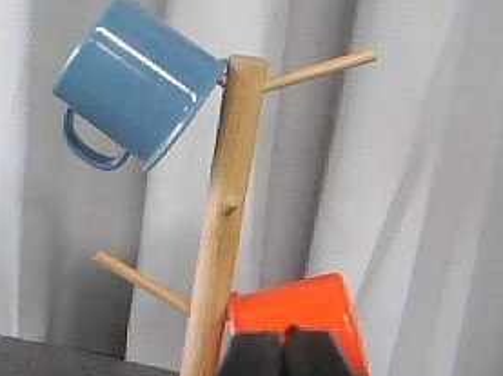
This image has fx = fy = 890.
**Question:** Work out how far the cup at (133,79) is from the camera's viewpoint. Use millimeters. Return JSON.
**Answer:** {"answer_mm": 445}

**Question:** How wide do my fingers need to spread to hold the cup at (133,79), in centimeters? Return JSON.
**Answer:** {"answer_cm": 6.7}

